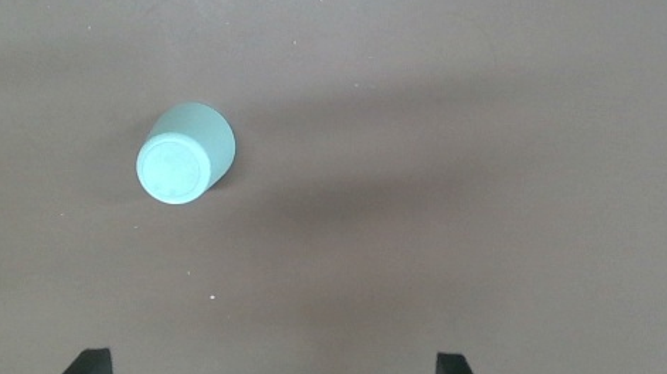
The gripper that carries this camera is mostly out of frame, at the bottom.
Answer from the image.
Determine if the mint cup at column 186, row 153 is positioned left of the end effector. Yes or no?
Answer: yes
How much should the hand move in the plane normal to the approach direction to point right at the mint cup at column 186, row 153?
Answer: 83 millimeters to the left, 40 millimeters up
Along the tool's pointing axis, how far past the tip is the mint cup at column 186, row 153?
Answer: approximately 252 millimeters
